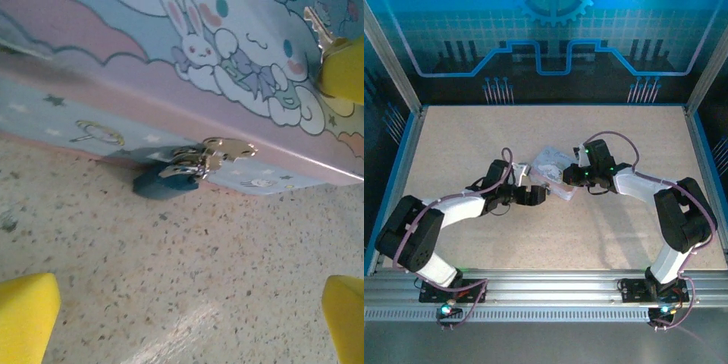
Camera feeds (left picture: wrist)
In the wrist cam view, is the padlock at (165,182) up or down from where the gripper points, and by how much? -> up: 1.1 cm
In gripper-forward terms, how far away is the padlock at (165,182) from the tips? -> 5.2 cm
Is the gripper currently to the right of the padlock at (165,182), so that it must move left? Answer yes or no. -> yes
